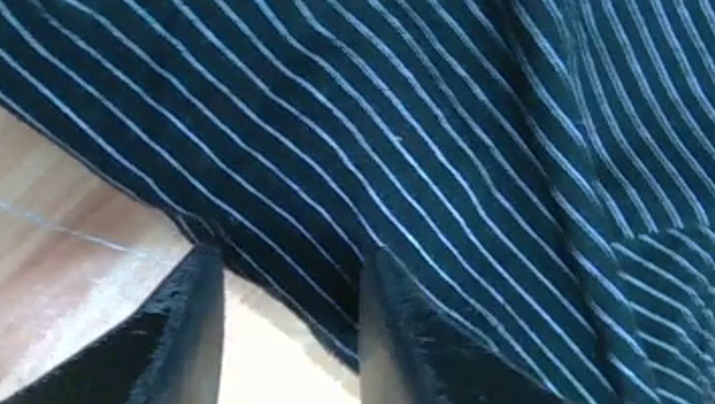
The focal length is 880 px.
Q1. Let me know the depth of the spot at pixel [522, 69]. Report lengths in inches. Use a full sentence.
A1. Relative to the camera, the spot at pixel [522, 69] sits at a depth of 6.6 in.

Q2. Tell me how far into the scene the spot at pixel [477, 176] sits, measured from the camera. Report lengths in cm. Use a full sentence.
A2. The estimated depth of the spot at pixel [477, 176] from the camera is 17.2 cm.

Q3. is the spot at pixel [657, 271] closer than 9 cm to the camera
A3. nope

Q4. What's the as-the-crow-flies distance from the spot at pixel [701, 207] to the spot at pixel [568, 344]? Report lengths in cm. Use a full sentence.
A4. The estimated distance from the spot at pixel [568, 344] to the spot at pixel [701, 207] is 4.1 cm.

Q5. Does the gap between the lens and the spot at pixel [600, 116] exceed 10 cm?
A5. yep

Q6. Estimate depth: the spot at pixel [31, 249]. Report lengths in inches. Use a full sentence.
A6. The estimated depth of the spot at pixel [31, 249] from the camera is 5.8 in.

